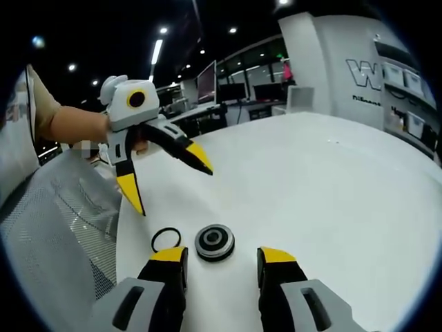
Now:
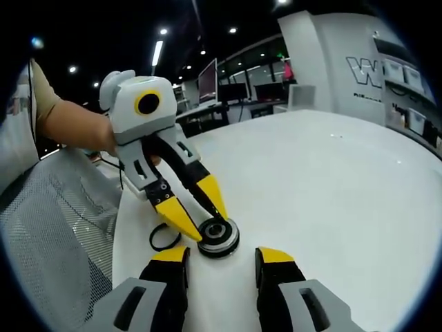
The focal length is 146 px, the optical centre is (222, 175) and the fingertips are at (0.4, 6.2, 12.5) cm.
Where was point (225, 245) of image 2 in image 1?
[222, 251]
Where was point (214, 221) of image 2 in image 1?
[212, 228]
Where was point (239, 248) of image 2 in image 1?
[235, 253]
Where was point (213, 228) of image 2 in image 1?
[210, 235]
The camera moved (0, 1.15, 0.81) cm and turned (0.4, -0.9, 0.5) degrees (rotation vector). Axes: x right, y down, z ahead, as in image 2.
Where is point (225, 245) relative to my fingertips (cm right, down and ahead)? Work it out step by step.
In image 1: (222, 251)
Lens distortion: small
Without the rotation = (222, 251) rotated by (-0.4, 0.9, -0.5) degrees = (225, 252)
Shift in y = 252 - 245 = 7 px, too small to triangulate
Depth by eye ≈ 11.8 cm
Right of the camera ≈ 0.2 cm
Down from the camera ≈ 6.1 cm
Offset = (right, down, depth) - fingertips = (0.2, 6.1, 11.8) - (0.4, 6.2, 12.5) = (-0.2, -0.1, -0.7) cm
Between the fingers? yes
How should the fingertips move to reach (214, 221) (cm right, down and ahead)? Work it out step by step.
In image 1: (212, 228)
Lens distortion: small
Without the rotation = (212, 228) rotated by (-0.4, 0.9, -0.5) degrees = (215, 229)
Shift in y = 229 - 221 = 8 px, too small to triangulate
Depth by eye ≈ 14.1 cm
Right of the camera ≈ -0.9 cm
Down from the camera ≈ 4.6 cm
Offset = (right, down, depth) - fingertips = (-0.9, 4.6, 14.1) - (0.4, 6.2, 12.5) = (-1.3, -1.6, 1.6) cm
Between the fingers? no
